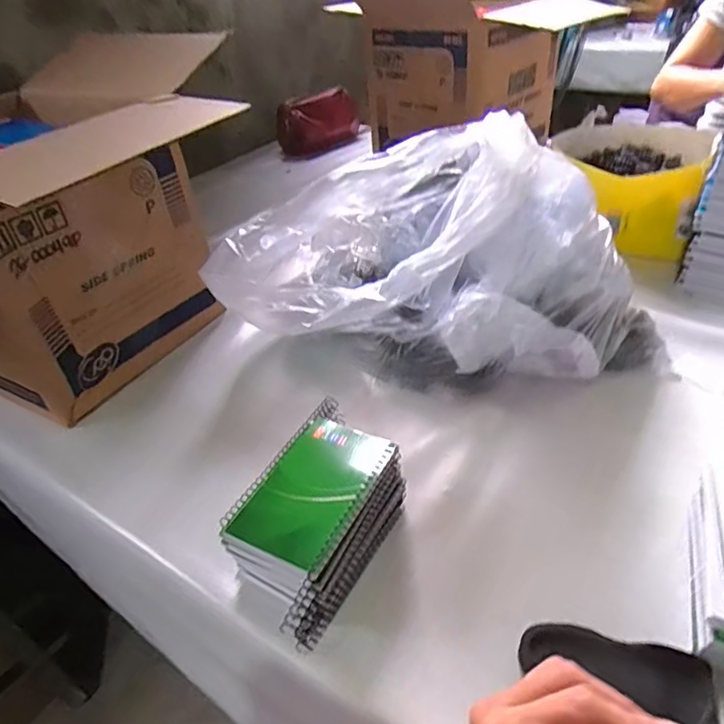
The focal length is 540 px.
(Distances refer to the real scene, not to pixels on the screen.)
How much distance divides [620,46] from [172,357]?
223.5cm

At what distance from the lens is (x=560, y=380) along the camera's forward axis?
0.61 meters

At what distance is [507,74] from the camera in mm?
1021

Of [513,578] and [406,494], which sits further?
[406,494]

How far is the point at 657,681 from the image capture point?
35.3 cm

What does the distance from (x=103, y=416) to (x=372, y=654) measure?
1.393ft

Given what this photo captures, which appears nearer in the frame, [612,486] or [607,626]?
[607,626]

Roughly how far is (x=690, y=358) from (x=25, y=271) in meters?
0.71

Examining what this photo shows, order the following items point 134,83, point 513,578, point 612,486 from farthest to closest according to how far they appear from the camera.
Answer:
point 134,83, point 612,486, point 513,578

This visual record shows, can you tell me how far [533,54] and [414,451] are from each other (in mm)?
878

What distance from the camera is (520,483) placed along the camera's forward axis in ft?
1.67

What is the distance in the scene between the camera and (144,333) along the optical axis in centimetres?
67.9

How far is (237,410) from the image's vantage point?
63.5 cm

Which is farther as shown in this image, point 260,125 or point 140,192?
point 260,125

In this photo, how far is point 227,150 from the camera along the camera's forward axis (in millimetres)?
1363

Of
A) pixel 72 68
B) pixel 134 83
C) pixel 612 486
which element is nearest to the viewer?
pixel 612 486

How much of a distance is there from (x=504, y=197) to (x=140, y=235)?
1.353 ft

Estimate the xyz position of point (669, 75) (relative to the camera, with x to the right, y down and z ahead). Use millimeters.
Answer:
(632, -589, 1121)

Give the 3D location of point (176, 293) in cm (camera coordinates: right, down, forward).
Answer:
(-23.8, -8.8, 69.7)

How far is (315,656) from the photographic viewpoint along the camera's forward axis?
395 mm

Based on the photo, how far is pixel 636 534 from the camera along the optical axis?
1.490ft

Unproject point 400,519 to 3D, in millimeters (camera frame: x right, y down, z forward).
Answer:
(35, 140, 484)

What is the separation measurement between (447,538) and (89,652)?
3.769 ft
